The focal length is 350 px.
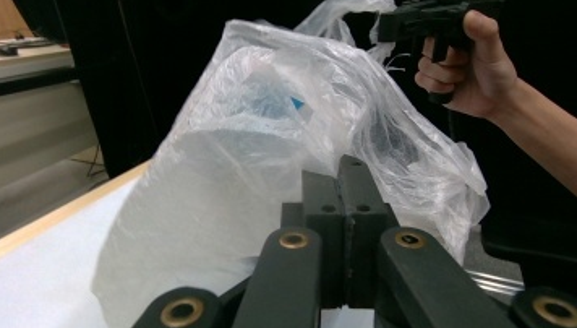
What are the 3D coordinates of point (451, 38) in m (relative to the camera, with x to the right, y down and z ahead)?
(0.148, -0.114, 0.314)

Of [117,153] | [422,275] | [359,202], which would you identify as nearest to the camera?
[422,275]

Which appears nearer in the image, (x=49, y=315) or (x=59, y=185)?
(x=49, y=315)

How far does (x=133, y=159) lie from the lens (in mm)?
1659

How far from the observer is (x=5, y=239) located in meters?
0.530

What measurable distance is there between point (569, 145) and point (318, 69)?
367 mm

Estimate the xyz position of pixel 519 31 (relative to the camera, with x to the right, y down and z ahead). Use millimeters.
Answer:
(709, -405, 1047)

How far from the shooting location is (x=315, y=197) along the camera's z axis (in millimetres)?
91

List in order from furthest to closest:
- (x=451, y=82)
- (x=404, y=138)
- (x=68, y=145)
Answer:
(x=68, y=145)
(x=451, y=82)
(x=404, y=138)

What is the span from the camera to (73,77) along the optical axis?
4.347 feet

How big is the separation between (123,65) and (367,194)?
1.611 m

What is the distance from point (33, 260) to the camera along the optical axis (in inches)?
18.25

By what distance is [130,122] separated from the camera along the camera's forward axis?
5.249 feet

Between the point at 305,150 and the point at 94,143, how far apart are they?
83.90 inches

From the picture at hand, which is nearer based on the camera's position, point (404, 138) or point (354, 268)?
point (354, 268)

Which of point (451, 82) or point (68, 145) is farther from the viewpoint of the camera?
point (68, 145)

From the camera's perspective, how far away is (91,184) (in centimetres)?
201.9

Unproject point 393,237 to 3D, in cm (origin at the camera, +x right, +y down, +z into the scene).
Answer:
(2.2, 1.5, 7.2)

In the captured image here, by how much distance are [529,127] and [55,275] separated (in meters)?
0.575

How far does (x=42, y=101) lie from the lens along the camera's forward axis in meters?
1.661

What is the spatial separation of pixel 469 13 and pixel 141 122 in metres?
1.529

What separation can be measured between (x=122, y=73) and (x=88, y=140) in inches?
24.37

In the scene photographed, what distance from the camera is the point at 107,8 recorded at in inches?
53.82
